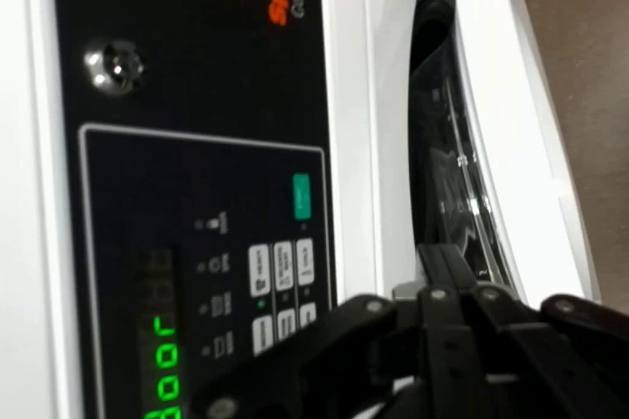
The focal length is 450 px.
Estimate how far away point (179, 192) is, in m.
0.18
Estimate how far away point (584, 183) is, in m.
0.97
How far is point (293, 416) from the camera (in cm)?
8.7
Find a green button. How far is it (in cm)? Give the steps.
Pixel: (302, 196)
Opposite edges: (301, 173), (301, 220)
Span in the image = 220 - 173 = 47 px
Actual span ~ 2.4 cm
Distance from the camera = focal length * actual span / span in the image = 450 * 2.4 / 47 = 23.0 cm
